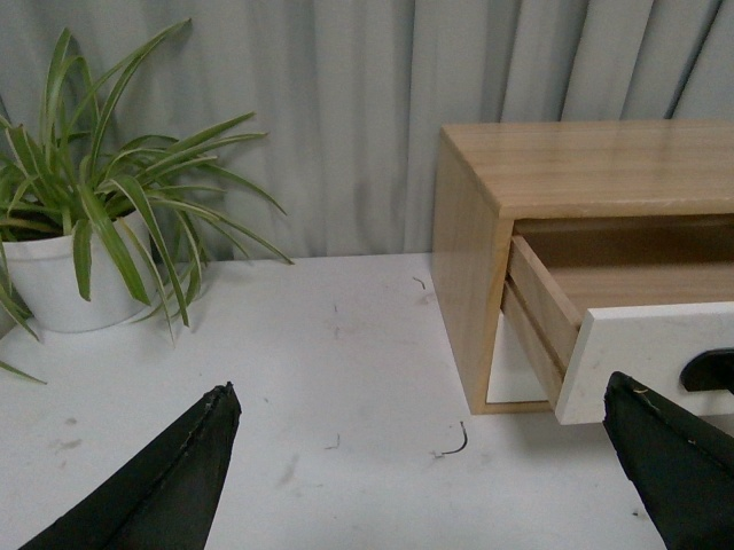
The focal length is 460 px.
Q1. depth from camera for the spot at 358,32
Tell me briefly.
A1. Its depth is about 0.517 m.

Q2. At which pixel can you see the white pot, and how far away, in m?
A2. 57,280, 0.478 m

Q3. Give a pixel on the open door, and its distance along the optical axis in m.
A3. I don't see any open door in this image.

